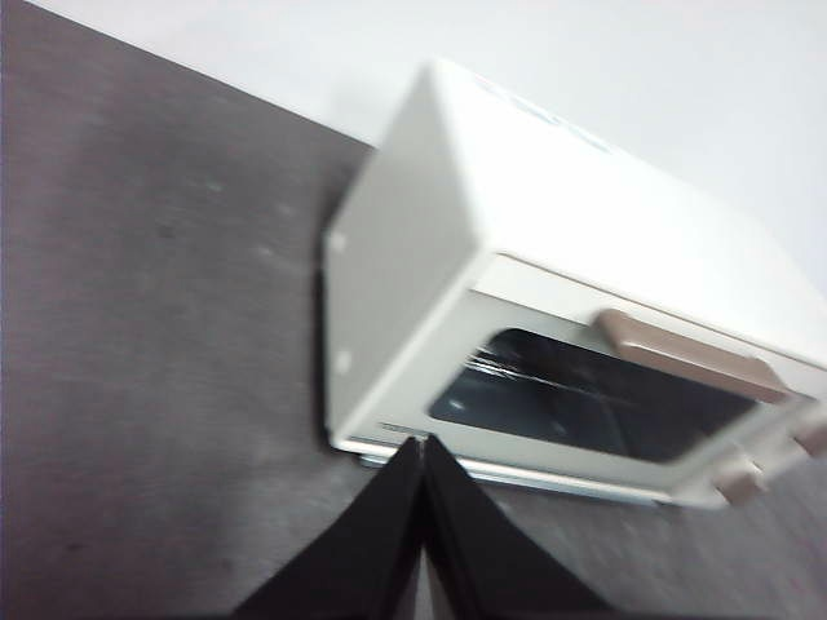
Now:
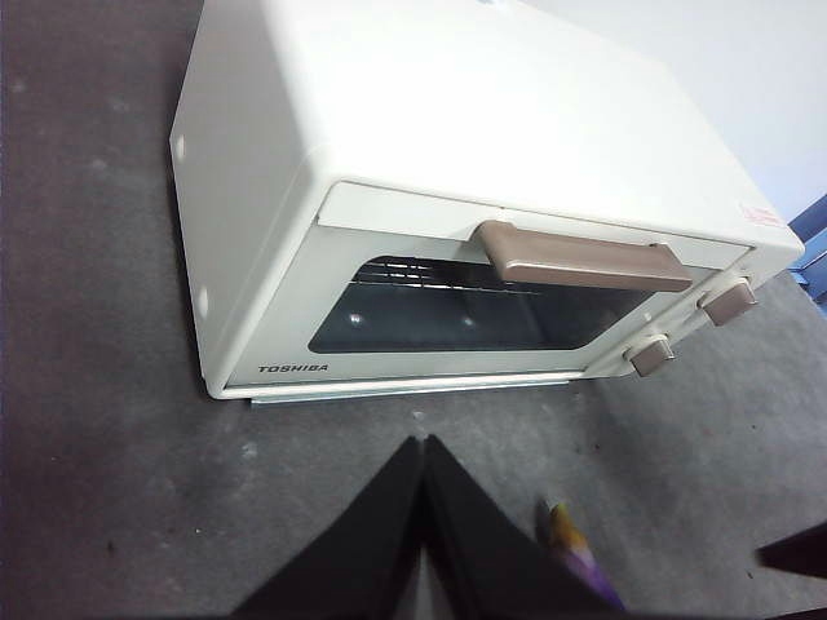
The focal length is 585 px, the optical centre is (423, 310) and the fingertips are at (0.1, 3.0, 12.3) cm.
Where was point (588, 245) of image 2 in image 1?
[696, 345]
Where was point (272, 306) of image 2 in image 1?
[412, 361]
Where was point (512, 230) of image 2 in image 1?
[630, 320]
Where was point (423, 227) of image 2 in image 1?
[554, 306]
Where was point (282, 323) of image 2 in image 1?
[414, 381]
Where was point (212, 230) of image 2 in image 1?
[362, 302]
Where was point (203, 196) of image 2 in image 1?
[356, 277]
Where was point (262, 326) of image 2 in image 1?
[398, 380]
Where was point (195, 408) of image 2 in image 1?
[313, 458]
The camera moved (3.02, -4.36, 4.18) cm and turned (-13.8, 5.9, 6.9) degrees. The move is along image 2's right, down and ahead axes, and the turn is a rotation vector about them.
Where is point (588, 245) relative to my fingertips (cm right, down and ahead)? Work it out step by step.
Match in image 1: (696, 345)
Lens distortion: small
Corrected for the turn = (696, 345) rotated by (13.8, -5.9, -6.9) degrees = (624, 175)
Shift in y = 175 − 245 = -70 px
Pixels from centre = 175 − 310 = -135 px
Depth = (focal length × move down − pixels from centre × move ahead) / shift = (585 × (-4.36) − (-135) × 4.18) / (-70) = (-2550.6 − (-564.3)) / (-70) = -1986.3 / (-70) = 28.4 cm
Right of the camera = (x − centre x) × depth / focal length = (588 − 423) × 28.4 / 585 = 8.0 cm
Down from the camera = (y − centre y) × depth / focal length = (245 − 310) × 28.4 / 585 = -3.2 cm
Offset = (right, down, depth) − fingertips = (8.0, -3.2, 28.4) − (0.1, 3.0, 12.3) = (7.9, -6.2, 16.1) cm
Between the fingers? no
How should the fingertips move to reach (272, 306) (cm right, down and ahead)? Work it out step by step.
Match in image 1: (412, 361)
Lens distortion: small
Corrected for the turn = (412, 361) rotated by (13.8, -5.9, -6.9) degrees = (349, 224)
Shift in y = 224 − 306 = -82 px
Pixels from centre = 224 − 310 = -86 px
Depth = (focal length × move down − pixels from centre × move ahead) / shift = (585 × (-4.36) − (-86) × 4.18) / (-82) = (-2550.6 − (-359.48)) / (-82) = -2191.12 / (-82) = 26.7 cm
Right of the camera = (x − centre x) × depth / focal length = (272 − 423) × 26.7 / 585 = -6.9 cm
Down from the camera = (y − centre y) × depth / focal length = (306 − 310) × 26.7 / 585 = -0.2 cm
Offset = (right, down, depth) − fingertips = (-6.9, -0.2, 26.7) − (0.1, 3.0, 12.3) = (-7.0, -3.2, 14.4) cm
Between the fingers? no
